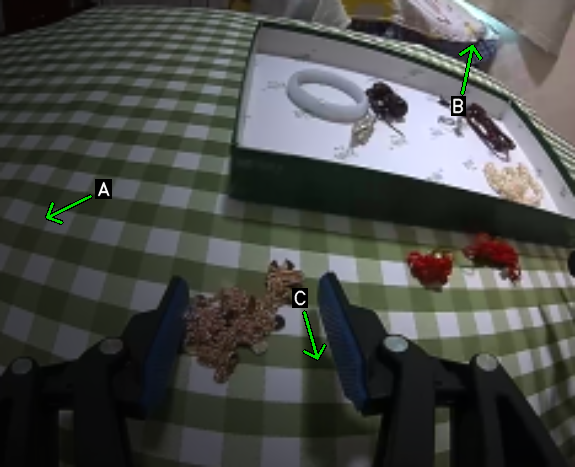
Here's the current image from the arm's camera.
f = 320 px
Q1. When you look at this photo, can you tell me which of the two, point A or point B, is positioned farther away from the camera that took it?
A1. point B

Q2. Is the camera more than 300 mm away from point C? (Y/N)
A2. N

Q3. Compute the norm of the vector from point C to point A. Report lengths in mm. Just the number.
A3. 147

